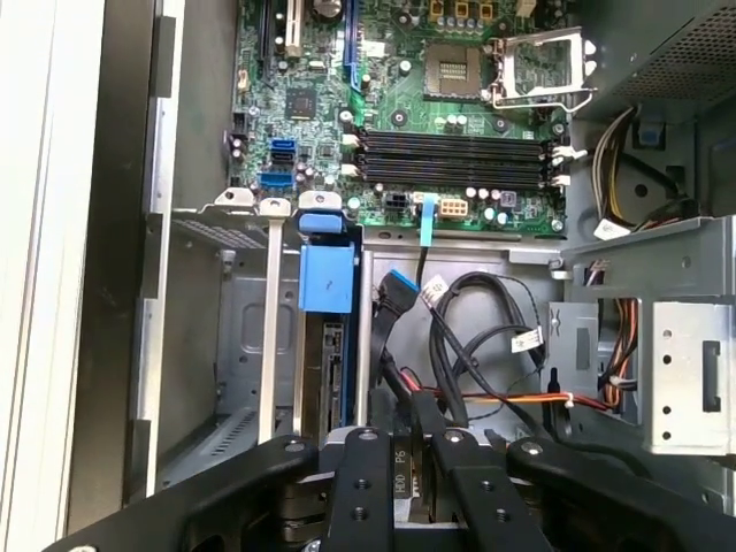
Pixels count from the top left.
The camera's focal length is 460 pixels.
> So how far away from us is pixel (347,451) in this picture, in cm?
11 centimeters
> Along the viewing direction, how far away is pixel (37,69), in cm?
34 centimeters
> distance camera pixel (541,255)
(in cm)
34 centimeters
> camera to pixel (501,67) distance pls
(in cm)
33 centimeters
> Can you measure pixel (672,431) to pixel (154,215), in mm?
220 millimeters
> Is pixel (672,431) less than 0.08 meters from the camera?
Nope
